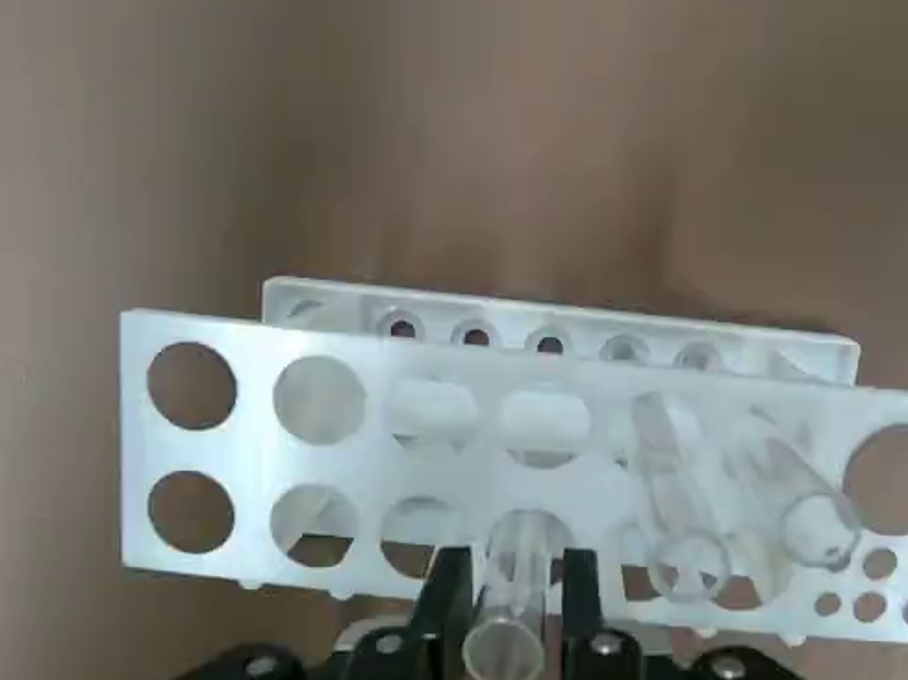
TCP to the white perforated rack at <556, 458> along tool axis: 2.6 centimetres
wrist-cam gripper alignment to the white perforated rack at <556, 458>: right by 0.8 centimetres; up by 2.2 centimetres
